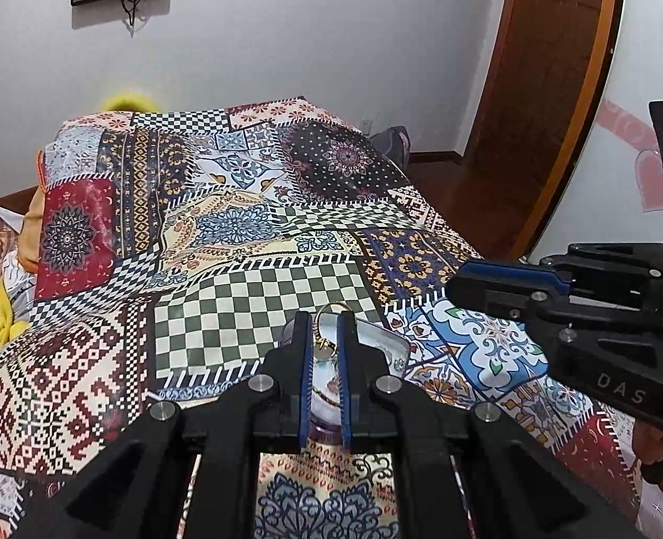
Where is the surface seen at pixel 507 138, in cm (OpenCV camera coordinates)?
(110.4, -78.8, 164.6)

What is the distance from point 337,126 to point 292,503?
0.75 metres

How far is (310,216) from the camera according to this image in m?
0.45

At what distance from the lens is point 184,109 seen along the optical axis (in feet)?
3.76

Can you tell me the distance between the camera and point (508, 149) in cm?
166.8

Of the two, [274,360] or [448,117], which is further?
[448,117]

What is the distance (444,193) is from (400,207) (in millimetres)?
1394

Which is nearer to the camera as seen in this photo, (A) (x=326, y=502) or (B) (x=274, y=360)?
(B) (x=274, y=360)

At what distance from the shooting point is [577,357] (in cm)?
8.0

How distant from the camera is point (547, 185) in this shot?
3.254 ft

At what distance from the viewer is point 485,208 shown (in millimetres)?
1788

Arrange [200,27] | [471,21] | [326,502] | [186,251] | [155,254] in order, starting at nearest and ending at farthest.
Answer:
[326,502] < [186,251] < [155,254] < [200,27] < [471,21]

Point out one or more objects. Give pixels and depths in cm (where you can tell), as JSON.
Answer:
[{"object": "thin gold ring bracelet", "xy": [330, 309]}, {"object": "patchwork bedspread", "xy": [243, 301], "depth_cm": 27.5}, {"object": "pale jewelry dish", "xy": [383, 344]}, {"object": "wooden door", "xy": [550, 61], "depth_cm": 118.3}]

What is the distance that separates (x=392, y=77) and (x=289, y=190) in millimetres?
1333

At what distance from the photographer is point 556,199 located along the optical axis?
994 millimetres

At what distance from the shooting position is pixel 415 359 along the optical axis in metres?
0.27

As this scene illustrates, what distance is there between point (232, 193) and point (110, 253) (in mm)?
224

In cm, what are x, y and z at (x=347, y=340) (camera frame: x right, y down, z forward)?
(0.5, 2.3, 10.2)
